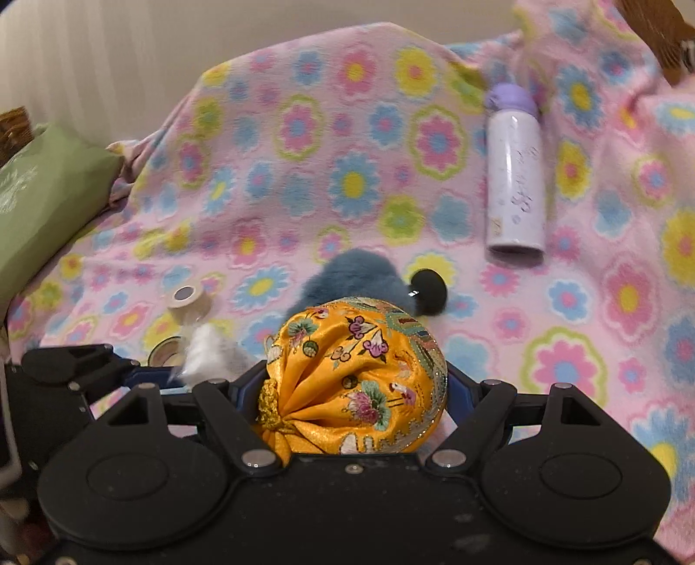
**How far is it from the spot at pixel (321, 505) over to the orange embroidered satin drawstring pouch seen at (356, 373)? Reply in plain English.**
The orange embroidered satin drawstring pouch seen at (356, 373) lies at a distance from the spot at pixel (321, 505) of about 2.5 inches.

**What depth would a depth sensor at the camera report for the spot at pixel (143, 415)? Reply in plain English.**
The spot at pixel (143, 415) appears at a camera distance of 2.8 inches.

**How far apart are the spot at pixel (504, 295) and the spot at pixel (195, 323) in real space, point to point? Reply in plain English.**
The direct distance between the spot at pixel (504, 295) and the spot at pixel (195, 323) works out to 12.0 inches.

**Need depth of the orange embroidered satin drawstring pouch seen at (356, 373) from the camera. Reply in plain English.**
Measured from the camera, the orange embroidered satin drawstring pouch seen at (356, 373) is 4.2 inches away.

